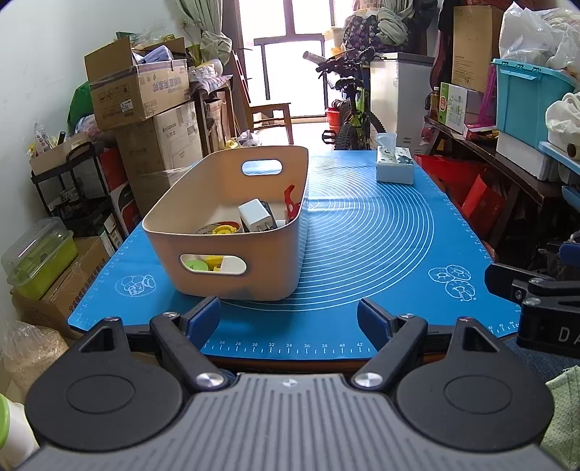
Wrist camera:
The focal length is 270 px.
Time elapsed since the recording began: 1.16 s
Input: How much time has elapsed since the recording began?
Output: 1.16 s
Input: Tell me which of the spot at pixel x=372, y=228 and the tissue box at x=395, y=165 sits nearer to the lens.
Output: The nearer one is the spot at pixel x=372, y=228.
Input: distance from the spot at x=255, y=216 to the blue mat at x=381, y=232, in cm?
Output: About 21.3 cm, straight-line.
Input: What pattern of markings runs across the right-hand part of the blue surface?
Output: Fine curved concentric lines
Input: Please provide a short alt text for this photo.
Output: A robot gripper faces a blue-topped table holding a beige bin in a cluttered room.
Input: So how much further back is the blue mat at x=381, y=232 than the spot at x=255, y=216, then, in cm?
Output: Estimated 6.3 cm.
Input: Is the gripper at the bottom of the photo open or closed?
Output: Open
